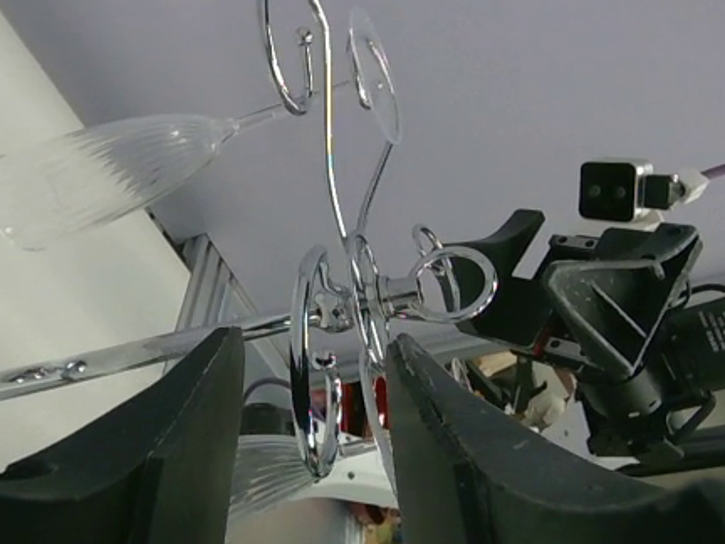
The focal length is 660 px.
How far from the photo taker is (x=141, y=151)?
31.1cm

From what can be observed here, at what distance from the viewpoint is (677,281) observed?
379 millimetres

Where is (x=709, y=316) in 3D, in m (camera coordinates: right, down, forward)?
(0.210, 0.027, 0.417)

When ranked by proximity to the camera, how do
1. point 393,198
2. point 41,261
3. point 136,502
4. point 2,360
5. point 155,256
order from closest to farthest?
1. point 136,502
2. point 2,360
3. point 41,261
4. point 155,256
5. point 393,198

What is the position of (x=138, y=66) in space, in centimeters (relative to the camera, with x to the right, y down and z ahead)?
(-23.1, -21.2, 65.4)

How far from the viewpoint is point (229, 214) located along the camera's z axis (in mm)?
806

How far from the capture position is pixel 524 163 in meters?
0.736

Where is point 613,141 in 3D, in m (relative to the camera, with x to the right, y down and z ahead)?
(0.264, -0.138, 0.715)

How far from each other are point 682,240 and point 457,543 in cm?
35.9

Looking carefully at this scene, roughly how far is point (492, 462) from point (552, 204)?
0.732 m

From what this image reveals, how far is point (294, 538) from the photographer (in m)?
0.874

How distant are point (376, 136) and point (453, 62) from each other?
114mm

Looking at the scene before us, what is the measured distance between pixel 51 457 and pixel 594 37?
0.659 metres

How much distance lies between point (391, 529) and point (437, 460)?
1.154m

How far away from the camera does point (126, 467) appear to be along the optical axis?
0.072 meters

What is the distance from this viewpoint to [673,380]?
0.422m

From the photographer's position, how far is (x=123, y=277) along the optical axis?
0.643 meters

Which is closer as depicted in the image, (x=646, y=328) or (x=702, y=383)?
(x=646, y=328)

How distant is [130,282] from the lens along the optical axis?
65.3 cm

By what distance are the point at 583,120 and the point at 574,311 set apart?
0.413 metres

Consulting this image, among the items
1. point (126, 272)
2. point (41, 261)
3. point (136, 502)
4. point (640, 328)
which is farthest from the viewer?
point (126, 272)

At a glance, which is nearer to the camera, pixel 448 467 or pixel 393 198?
pixel 448 467

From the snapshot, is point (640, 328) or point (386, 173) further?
point (386, 173)
